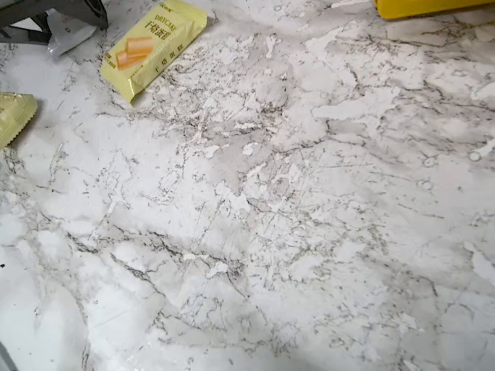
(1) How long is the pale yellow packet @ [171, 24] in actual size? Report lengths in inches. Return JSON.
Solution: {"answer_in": 3.4}
